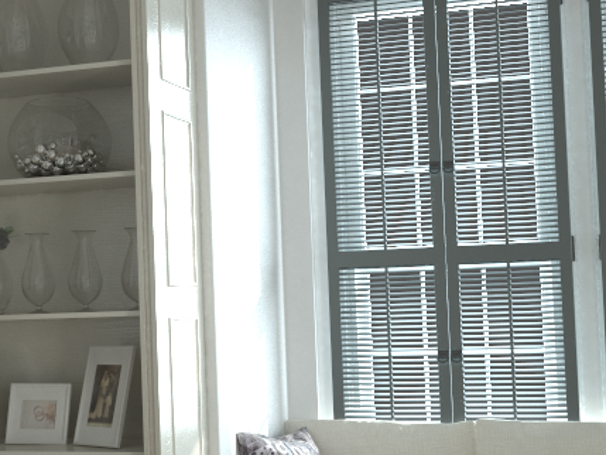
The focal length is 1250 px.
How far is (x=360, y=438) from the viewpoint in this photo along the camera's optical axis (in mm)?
4464

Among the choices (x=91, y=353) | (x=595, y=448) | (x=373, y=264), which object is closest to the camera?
(x=91, y=353)

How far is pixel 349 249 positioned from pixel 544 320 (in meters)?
0.74

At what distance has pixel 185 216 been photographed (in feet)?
12.5

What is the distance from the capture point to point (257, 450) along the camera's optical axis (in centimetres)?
407

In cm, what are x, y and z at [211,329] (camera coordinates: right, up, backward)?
(-29, -32, -390)

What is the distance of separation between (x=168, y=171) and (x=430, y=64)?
4.20 feet

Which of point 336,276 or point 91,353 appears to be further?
point 336,276

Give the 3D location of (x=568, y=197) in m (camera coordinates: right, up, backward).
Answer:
(0.91, 0.10, -4.40)

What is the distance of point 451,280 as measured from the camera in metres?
4.49

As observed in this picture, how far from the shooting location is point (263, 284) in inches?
174

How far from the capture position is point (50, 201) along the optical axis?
4053 mm

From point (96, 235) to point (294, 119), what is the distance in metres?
1.03

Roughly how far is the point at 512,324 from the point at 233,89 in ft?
4.16

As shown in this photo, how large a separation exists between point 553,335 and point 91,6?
1.93 m

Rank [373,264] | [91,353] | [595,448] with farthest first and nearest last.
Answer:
1. [373,264]
2. [595,448]
3. [91,353]

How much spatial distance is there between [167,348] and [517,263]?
1.51 metres

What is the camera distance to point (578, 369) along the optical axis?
4.43m

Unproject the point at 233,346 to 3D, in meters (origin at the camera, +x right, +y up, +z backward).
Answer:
(-0.23, -0.39, -4.07)

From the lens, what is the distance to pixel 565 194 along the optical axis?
441 cm

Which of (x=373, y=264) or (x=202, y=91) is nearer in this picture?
(x=202, y=91)

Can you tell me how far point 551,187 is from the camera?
4.42 metres
